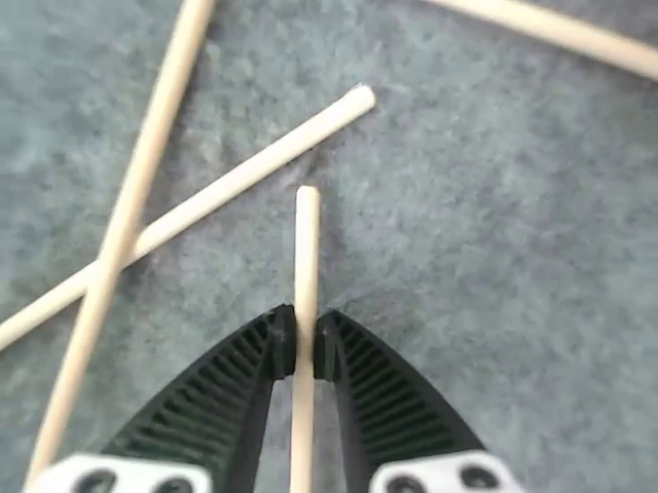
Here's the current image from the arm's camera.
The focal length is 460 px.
<question>Is the distance from the camera to the spot at [103, 478] smaller than the distance from the camera to the spot at [212, 153]?</question>
<answer>yes</answer>
<question>Is the distance from the camera to the spot at [416, 430] smaller than the distance from the camera to the spot at [547, 354]?</question>
<answer>yes</answer>
<question>What depth does the camera see the spot at [582, 297] at (millimetres)? Answer in a sentence.</question>
<answer>Relative to the camera, the spot at [582, 297] sits at a depth of 129 mm.</answer>
<question>What's the 3D distance the spot at [287, 262] to the spot at [212, 153] (millimetres)? Answer in a sentence.</question>
<answer>The spot at [287, 262] and the spot at [212, 153] sit about 35 mm from each other.</answer>
